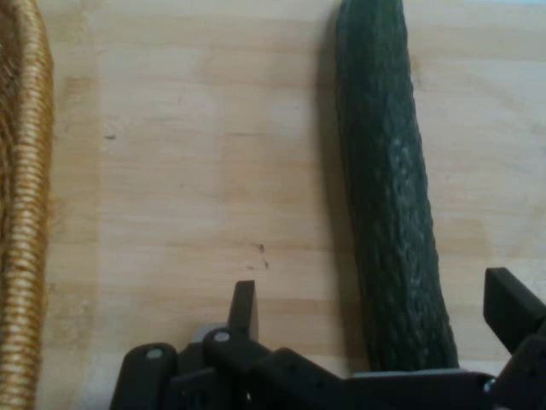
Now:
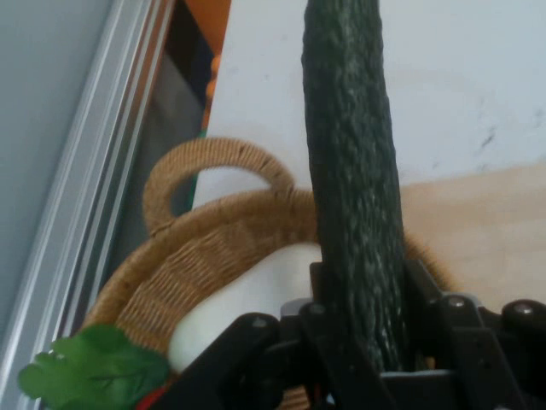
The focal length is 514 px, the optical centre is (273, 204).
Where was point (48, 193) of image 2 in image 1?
out of view
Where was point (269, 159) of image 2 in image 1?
out of view
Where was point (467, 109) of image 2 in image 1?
out of view
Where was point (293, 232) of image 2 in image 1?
out of view
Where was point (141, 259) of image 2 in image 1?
out of view
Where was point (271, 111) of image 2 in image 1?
out of view
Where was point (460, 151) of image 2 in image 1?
out of view
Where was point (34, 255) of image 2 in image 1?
out of view
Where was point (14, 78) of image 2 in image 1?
out of view
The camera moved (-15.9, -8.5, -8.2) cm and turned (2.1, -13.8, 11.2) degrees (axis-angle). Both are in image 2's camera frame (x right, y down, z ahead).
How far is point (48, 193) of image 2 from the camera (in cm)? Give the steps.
Match in image 1: out of view, so can't triangulate
Depth: about 53.1 cm
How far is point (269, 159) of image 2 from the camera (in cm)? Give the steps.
Match in image 1: out of view, so can't triangulate
Depth: about 35.6 cm
